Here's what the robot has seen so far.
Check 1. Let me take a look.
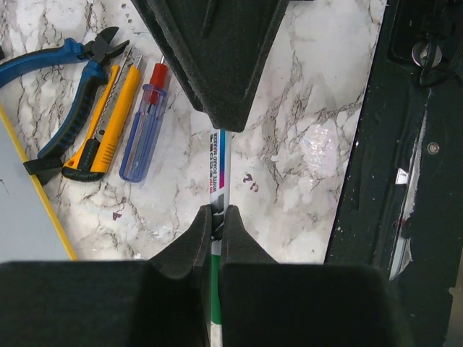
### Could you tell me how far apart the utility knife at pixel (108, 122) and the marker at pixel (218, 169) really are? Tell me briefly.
Close to 18.5cm.

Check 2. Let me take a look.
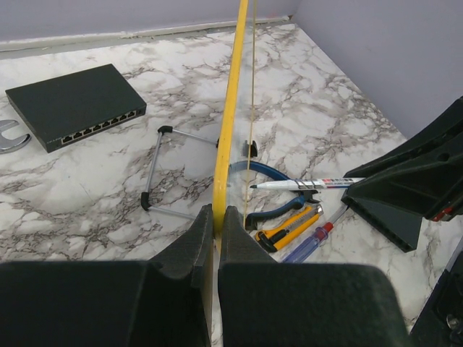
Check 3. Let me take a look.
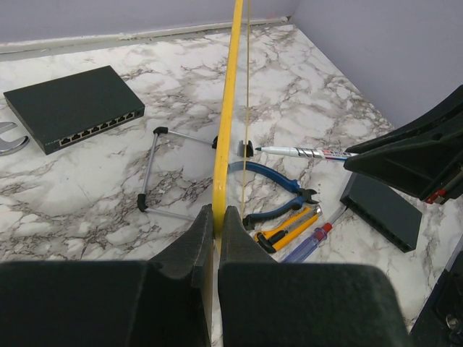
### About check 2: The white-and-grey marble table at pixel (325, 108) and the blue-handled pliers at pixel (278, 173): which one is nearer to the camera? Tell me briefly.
Pretty sure it's the blue-handled pliers.

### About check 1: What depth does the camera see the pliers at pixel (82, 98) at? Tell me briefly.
Roughly 27.5cm from the viewpoint.

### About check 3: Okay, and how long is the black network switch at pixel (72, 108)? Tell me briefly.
16.0cm end to end.

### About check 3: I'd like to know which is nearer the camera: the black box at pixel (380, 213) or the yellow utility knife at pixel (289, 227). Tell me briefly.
The nearer one is the yellow utility knife.

